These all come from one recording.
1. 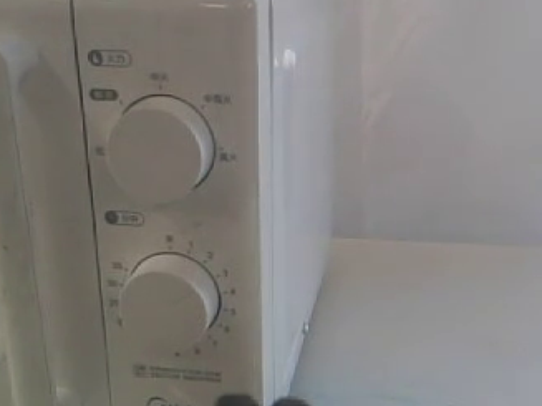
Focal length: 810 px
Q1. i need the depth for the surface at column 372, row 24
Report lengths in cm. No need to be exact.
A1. Approximately 62 cm.

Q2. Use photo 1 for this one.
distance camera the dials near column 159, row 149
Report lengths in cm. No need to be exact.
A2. Approximately 32 cm.

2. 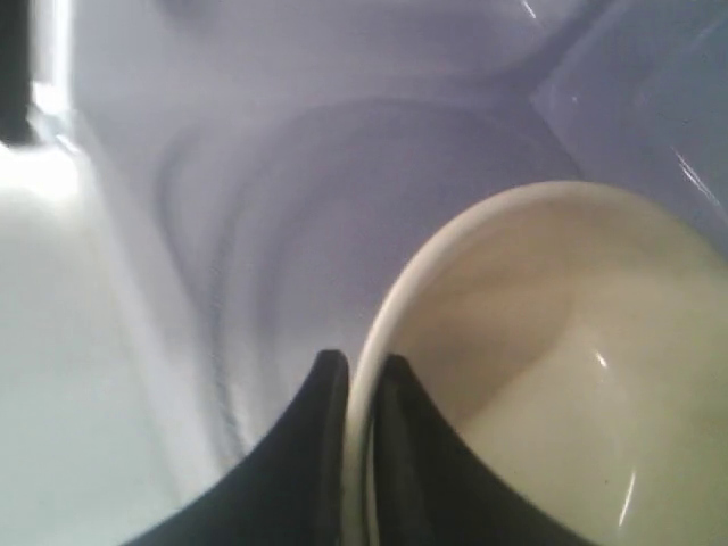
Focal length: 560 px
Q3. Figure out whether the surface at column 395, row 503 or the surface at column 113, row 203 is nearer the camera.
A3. The surface at column 395, row 503.

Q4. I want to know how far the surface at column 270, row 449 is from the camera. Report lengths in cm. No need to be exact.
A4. Approximately 8 cm.

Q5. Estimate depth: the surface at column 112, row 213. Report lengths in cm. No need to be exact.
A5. Approximately 22 cm.

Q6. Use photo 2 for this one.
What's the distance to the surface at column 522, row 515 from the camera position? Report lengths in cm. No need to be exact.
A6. Approximately 7 cm.

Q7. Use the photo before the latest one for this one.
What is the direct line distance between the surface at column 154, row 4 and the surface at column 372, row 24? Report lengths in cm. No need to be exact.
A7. Approximately 35 cm.

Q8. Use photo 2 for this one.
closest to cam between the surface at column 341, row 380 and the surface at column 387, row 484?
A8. The surface at column 387, row 484.

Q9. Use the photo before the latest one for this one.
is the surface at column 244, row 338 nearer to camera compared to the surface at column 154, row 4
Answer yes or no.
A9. No.

